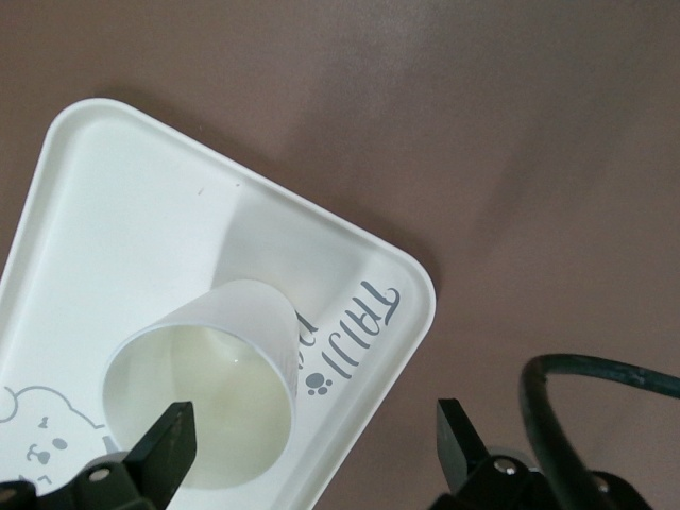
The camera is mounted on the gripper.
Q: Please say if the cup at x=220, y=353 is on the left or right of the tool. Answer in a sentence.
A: From the hand's current position, the cup at x=220, y=353 is to the left.
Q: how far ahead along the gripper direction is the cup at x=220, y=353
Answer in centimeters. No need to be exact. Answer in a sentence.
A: In the pointing direction, the distance still to close between the jaws and the cup at x=220, y=353 is 7 cm.
